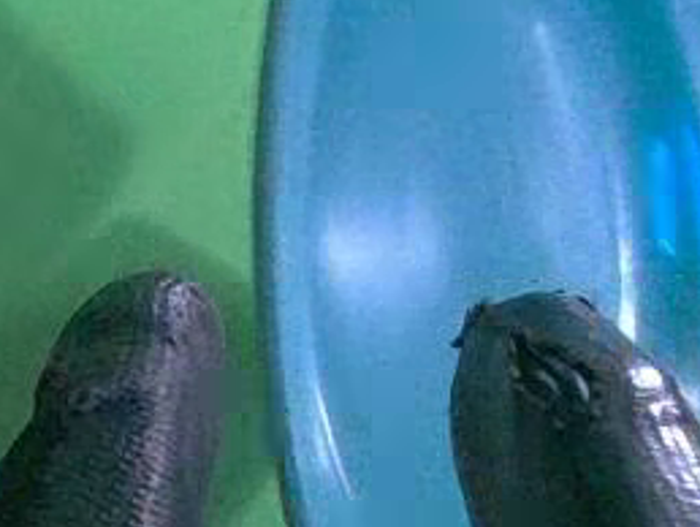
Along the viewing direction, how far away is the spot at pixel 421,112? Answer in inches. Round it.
Roughly 8in

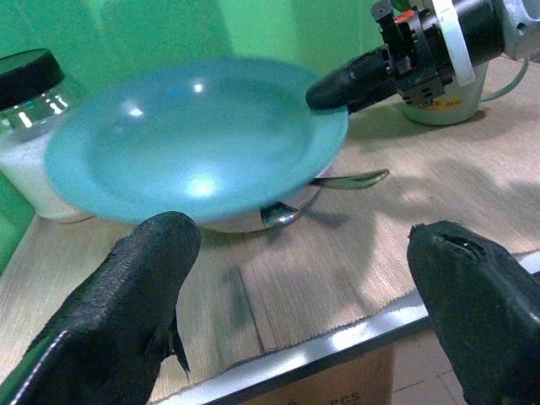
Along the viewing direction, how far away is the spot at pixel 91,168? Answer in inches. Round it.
Roughly 9in

